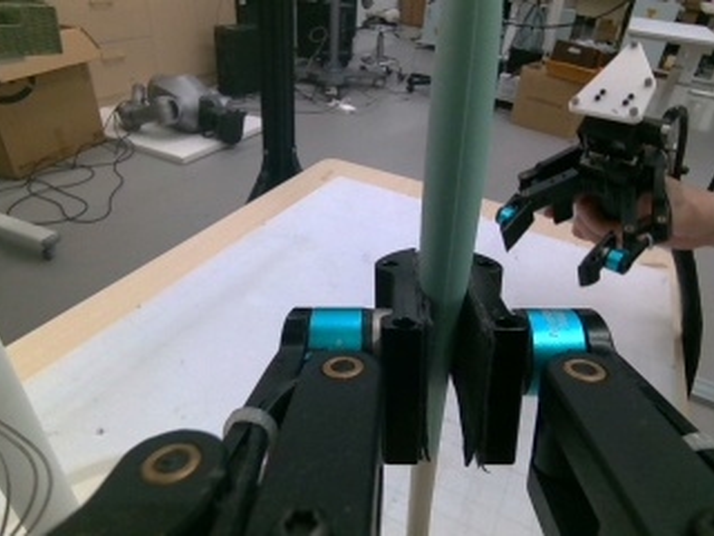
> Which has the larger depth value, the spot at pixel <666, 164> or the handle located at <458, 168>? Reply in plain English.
When the spot at pixel <666, 164> and the handle located at <458, 168> are compared by camera distance, the farther is the spot at pixel <666, 164>.
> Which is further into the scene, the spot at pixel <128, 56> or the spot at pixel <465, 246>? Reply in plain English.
Out of the spot at pixel <128, 56> and the spot at pixel <465, 246>, the one further from the camera is the spot at pixel <128, 56>.
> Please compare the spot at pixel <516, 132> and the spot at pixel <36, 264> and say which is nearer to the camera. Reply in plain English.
The nearer to the camera, of the spot at pixel <516, 132> and the spot at pixel <36, 264>, is the spot at pixel <36, 264>.
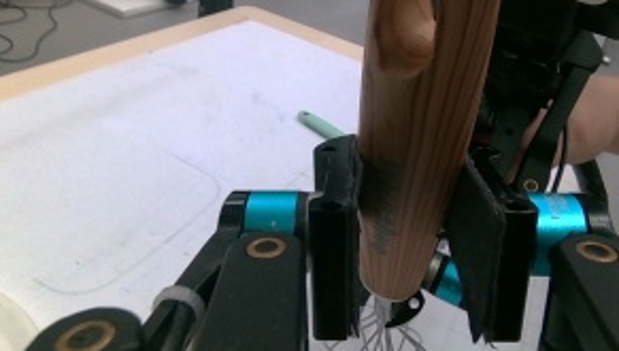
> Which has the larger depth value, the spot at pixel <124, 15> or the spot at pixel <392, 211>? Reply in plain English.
When the spot at pixel <124, 15> and the spot at pixel <392, 211> are compared by camera distance, the farther is the spot at pixel <124, 15>.
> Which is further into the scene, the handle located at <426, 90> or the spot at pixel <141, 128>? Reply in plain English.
Out of the handle located at <426, 90> and the spot at pixel <141, 128>, the one further from the camera is the spot at pixel <141, 128>.
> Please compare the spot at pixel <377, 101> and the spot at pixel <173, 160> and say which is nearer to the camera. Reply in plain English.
The nearer to the camera, of the spot at pixel <377, 101> and the spot at pixel <173, 160>, is the spot at pixel <377, 101>.
